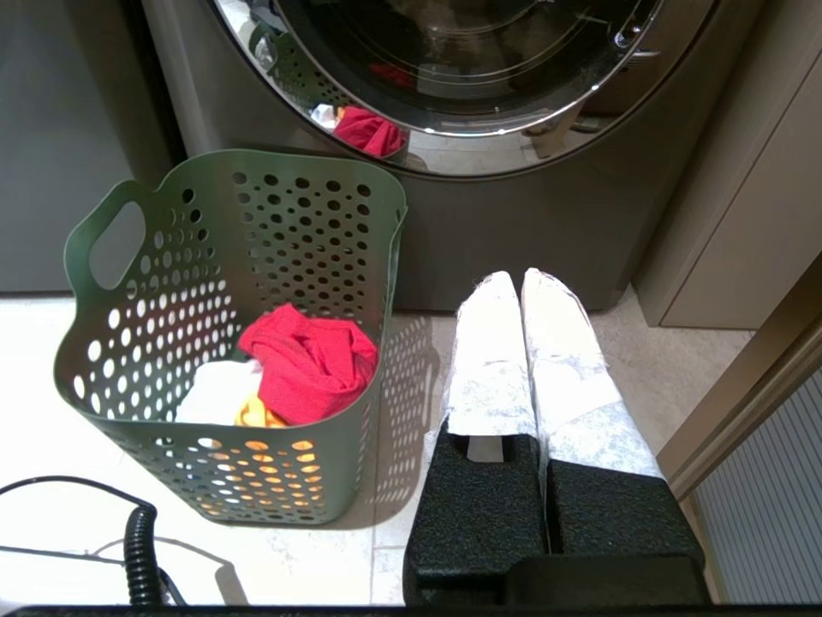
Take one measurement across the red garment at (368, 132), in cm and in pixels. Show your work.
Physical size: about 7.4 cm
Edge pixels: (342, 119), (399, 148)
Size in the image = sqrt((399 - 342)^2 + (148 - 119)^2) = 64 px
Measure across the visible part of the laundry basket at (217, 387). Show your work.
Physical size: about 43.6 cm
Edge pixels: (203, 515), (244, 150)
Size in the image = sqrt((244 - 203)^2 + (515 - 150)^2) = 367 px
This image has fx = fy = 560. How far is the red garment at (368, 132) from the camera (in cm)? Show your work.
Depth = focal length * physical size / size in the image = 560 * 7.4 / 64 = 64.8 cm
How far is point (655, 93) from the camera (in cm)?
66.0
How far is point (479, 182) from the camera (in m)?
0.74
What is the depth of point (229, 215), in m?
0.73
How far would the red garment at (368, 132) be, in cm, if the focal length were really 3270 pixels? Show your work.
Depth = focal length * physical size / size in the image = 3270 * 7.4 / 64 = 378.1 cm
